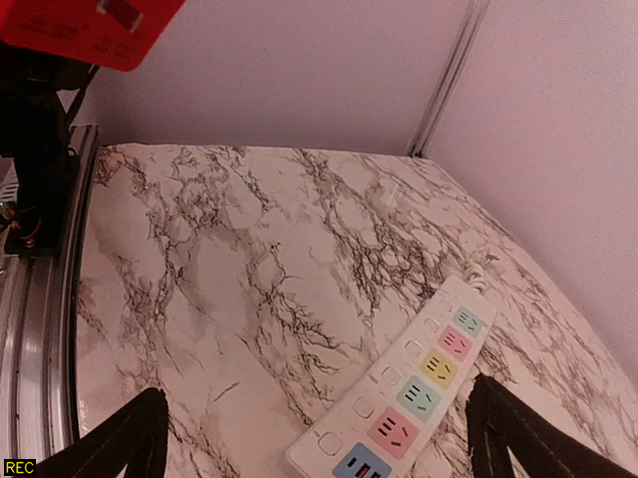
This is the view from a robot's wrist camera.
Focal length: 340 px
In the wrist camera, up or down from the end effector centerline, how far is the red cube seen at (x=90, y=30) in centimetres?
10.9 cm up
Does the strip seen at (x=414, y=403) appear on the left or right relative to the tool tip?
right
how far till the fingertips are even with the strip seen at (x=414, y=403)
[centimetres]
10.4 cm
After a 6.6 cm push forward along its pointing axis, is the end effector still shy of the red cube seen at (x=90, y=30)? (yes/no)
no
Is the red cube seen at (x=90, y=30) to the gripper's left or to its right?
left
